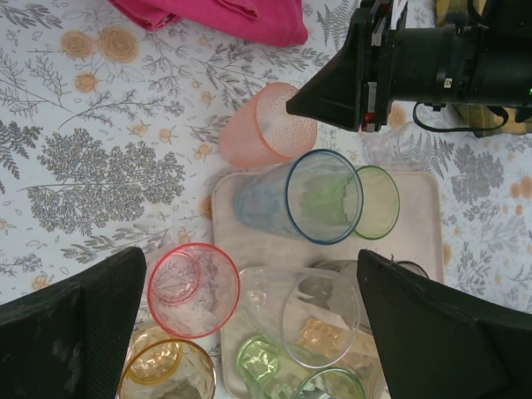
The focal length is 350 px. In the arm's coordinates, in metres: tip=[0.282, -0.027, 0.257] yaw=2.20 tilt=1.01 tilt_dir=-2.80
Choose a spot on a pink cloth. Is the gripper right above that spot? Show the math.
Pink cloth: at (272, 22)
Spot straight below the gripper: (173, 246)
Offset right in the picture ≈ 0.124 m
Offset up in the picture ≈ 0.267 m
Picture right, in the arm's axes = (cos(yaw), sin(yaw)) = (cos(2.20), sin(2.20)) = (-0.589, 0.808)
Picture up, in the arm's axes = (-sin(yaw), cos(yaw)) = (-0.808, -0.589)
Move = offset right × picture right + offset up × picture up = 0.124 × (-0.589, 0.808) + 0.267 × (-0.808, -0.589) = (-0.289, -0.057) m
New position = tip + move = (0.282, -0.027) + (-0.289, -0.057) = (-0.007, -0.084) m
Length of the move = √((-0.289)² + (-0.057)²) = 0.295 m
Lined up (within 0.02 m)? 0.295 ≥ 0.02, so no
